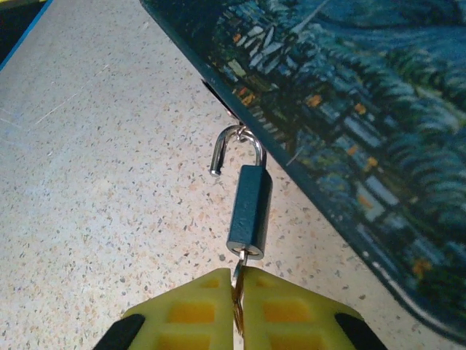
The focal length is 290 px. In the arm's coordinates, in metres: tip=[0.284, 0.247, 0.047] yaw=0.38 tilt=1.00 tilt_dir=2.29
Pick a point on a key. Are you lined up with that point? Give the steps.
Key: at (239, 281)
Spot straight below the gripper: (280, 292)
Error right in the picture ≈ 0.005 m (measured parallel to the ground, though from here the point appears left of the landing spot)
Error up in the picture ≈ 0.000 m
Picture right, in the arm's axes = (cos(yaw), sin(yaw)) = (cos(0.38), sin(0.38)) = (0.929, 0.371)
Picture up, in the arm's axes = (-sin(yaw), cos(yaw)) = (-0.371, 0.929)
Move = error right * picture right + error up * picture up = 0.005 * (0.929, 0.371) + 0.000 * (-0.371, 0.929) = (0.005, 0.002) m
New position = tip + move = (0.284, 0.247) + (0.005, 0.002) = (0.289, 0.249) m
Distance to move = sqrt(0.005^2 + 0.002^2) = 0.005 m
Lined up (within 0.02 m)? 0.005 < 0.02, so yes
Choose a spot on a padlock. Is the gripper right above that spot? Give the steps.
Padlock: at (249, 208)
Spot straight below the gripper: (280, 292)
Error right in the picture ≈ 0.009 m (measured parallel to the ground, though from here the point appears left of the landing spot)
Error up in the picture ≈ 0.021 m
Picture right, in the arm's axes = (cos(yaw), sin(yaw)) = (cos(0.38), sin(0.38)) = (0.929, 0.371)
Picture up, in the arm's axes = (-sin(yaw), cos(yaw)) = (-0.371, 0.929)
Move = error right * picture right + error up * picture up = 0.009 * (0.929, 0.371) + 0.021 * (-0.371, 0.929) = (0.001, 0.023) m
New position = tip + move = (0.284, 0.247) + (0.001, 0.023) = (0.285, 0.270) m
Distance to move = sqrt(0.001^2 + 0.023^2) = 0.023 m
Lined up (within 0.02 m)? 0.023 >= 0.02, so no
